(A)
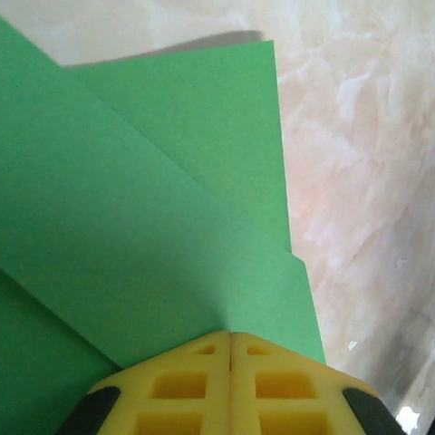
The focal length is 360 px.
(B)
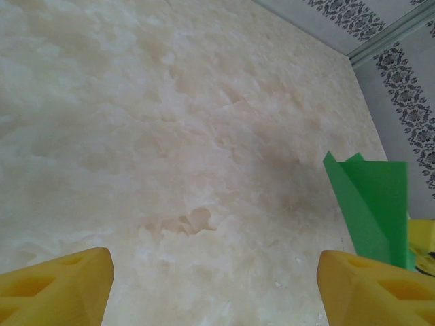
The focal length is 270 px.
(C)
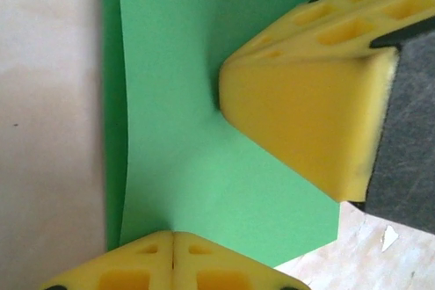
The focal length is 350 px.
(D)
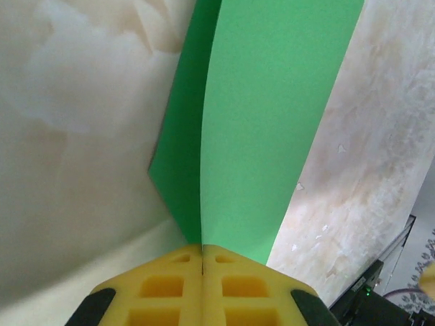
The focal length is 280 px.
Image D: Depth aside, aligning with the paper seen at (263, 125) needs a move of two centimetres to the right and three centimetres up.
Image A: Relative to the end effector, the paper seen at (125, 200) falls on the left.
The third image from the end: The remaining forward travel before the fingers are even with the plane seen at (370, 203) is thirteen centimetres.
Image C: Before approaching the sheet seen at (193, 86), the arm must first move one centimetre to the right and four centimetres up.
